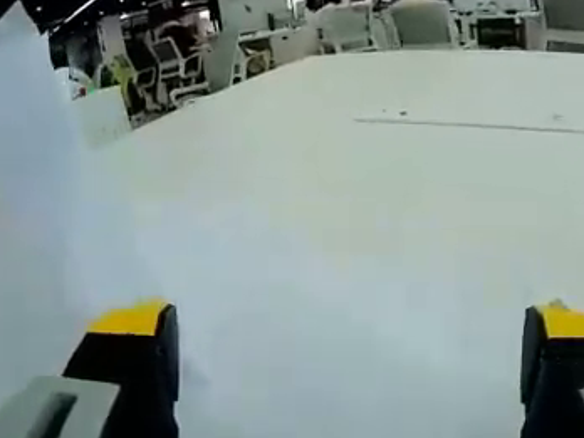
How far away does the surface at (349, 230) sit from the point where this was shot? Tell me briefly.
About 251 millimeters from the camera.
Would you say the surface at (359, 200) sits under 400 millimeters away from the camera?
yes
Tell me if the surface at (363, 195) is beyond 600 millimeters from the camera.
no
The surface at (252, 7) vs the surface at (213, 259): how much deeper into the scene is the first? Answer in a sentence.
My estimate is 4408 millimeters.
